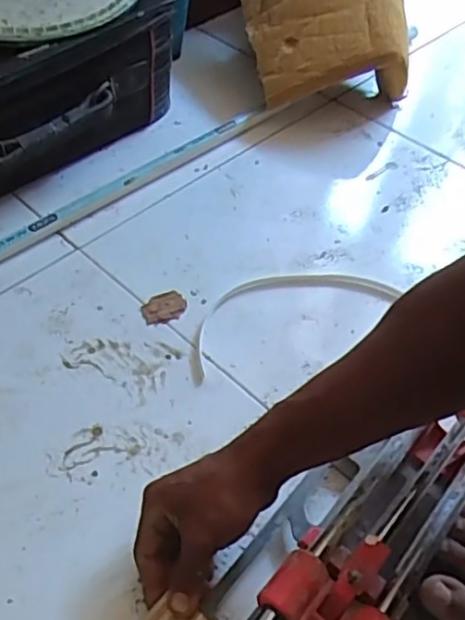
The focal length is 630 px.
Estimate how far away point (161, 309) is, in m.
0.694
